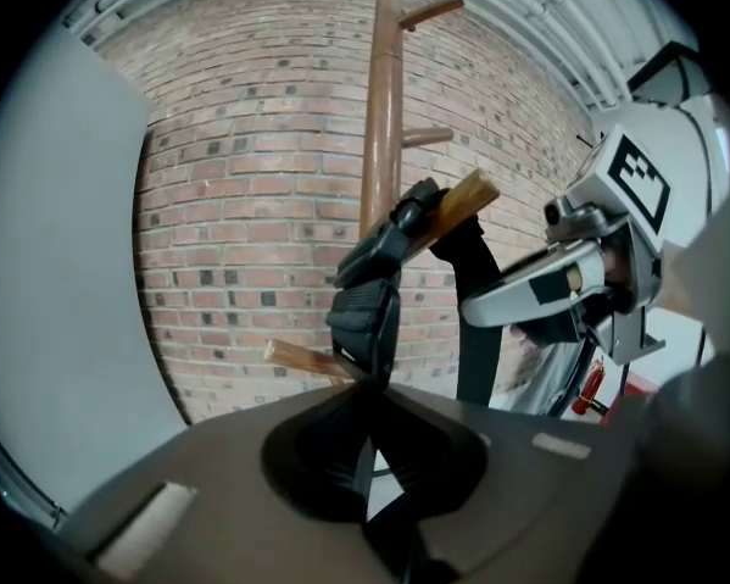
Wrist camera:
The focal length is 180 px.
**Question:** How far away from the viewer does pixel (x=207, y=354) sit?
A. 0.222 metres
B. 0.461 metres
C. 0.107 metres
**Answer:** B

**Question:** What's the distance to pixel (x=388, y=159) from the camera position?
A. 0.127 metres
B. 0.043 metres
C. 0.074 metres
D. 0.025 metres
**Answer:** A

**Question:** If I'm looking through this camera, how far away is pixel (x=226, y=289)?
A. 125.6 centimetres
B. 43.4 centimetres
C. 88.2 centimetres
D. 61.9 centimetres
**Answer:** B

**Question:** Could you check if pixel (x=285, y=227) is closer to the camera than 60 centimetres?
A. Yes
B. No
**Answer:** A

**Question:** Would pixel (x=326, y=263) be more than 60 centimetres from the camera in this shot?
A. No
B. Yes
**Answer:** A

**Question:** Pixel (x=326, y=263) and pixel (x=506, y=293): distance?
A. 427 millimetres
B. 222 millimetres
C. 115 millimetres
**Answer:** A

